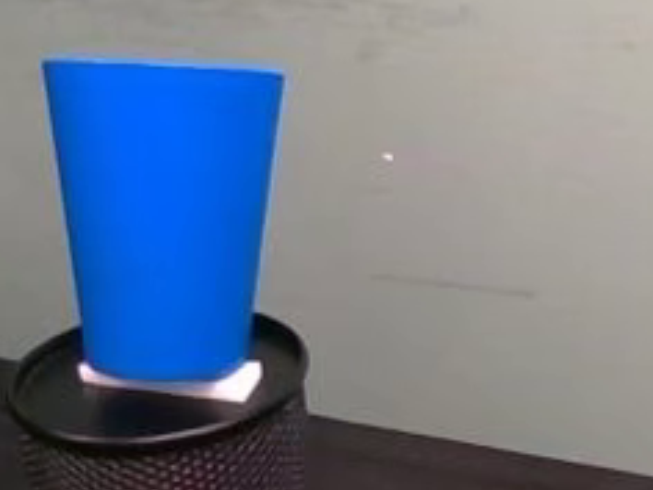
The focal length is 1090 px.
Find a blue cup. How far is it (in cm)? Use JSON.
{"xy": [164, 148], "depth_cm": 26.5}
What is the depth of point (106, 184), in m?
0.27
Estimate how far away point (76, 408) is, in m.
0.29
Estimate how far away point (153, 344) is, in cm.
28.3
